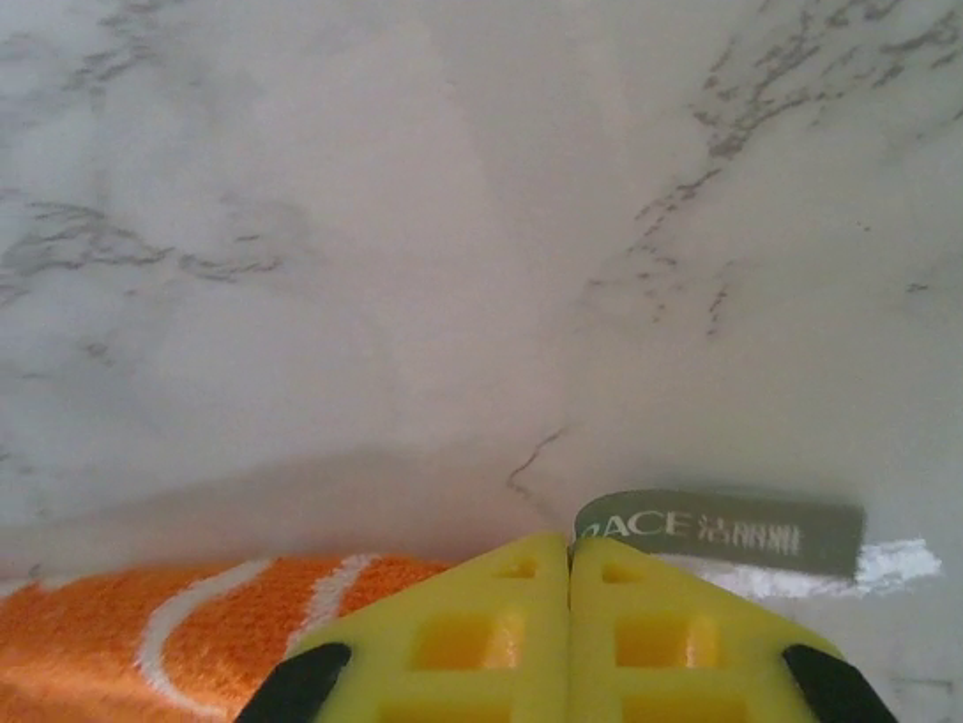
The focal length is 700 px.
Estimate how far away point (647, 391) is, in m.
0.100
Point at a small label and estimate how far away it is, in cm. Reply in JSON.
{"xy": [796, 536], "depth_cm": 9.9}
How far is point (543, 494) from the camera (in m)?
0.109
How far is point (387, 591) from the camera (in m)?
0.109
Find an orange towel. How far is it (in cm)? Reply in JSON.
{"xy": [135, 644], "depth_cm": 12.3}
